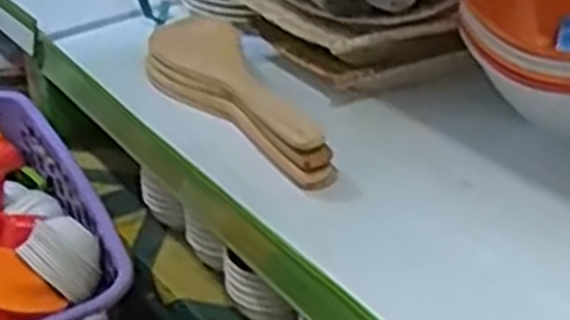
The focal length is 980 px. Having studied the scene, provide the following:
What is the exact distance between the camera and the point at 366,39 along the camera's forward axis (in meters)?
0.911

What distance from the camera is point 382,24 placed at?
0.921 metres

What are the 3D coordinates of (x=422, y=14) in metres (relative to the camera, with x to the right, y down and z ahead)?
(0.125, -0.132, 0.909)

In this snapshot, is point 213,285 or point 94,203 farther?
point 94,203

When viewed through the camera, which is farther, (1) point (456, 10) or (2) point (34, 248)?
(2) point (34, 248)

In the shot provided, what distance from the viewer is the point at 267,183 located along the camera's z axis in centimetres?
83.7

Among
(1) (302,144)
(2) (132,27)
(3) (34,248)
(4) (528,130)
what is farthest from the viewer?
(2) (132,27)

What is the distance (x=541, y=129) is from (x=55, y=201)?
1.740ft

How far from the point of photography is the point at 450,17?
2.979 feet

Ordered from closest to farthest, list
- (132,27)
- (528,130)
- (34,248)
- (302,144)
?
(302,144), (528,130), (34,248), (132,27)

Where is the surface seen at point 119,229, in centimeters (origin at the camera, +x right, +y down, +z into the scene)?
(-17.1, 7.2, 100.9)

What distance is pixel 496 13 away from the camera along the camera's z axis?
0.864m

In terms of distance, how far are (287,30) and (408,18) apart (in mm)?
128

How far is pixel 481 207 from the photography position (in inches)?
33.42

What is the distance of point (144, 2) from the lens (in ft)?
3.752

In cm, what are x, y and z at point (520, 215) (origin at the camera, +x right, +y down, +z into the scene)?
(19.7, 4.7, 84.4)

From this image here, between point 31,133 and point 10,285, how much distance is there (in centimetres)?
26.2

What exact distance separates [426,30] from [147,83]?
1.004 feet

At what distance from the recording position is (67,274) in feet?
3.313

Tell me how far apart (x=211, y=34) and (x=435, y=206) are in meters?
0.331

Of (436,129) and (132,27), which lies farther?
(132,27)

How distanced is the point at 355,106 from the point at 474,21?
0.137 metres

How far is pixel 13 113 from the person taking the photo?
1172mm
